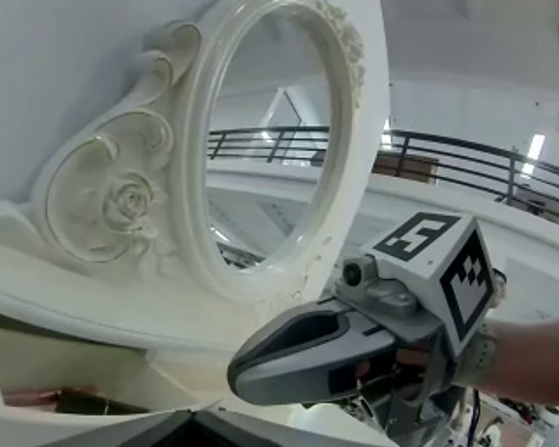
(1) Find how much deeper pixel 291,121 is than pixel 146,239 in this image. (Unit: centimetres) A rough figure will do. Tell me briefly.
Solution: In this image, pixel 291,121 is behind pixel 146,239 by roughly 458 cm.
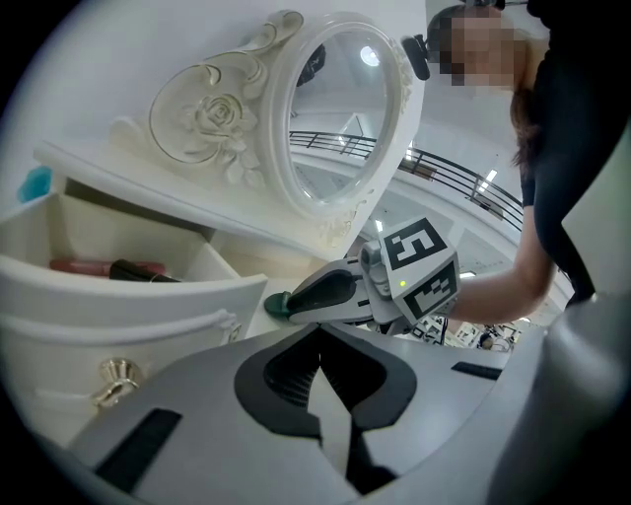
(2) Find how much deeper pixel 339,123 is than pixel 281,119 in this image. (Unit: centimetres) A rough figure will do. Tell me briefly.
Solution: In this image, pixel 339,123 is behind pixel 281,119 by roughly 353 cm.
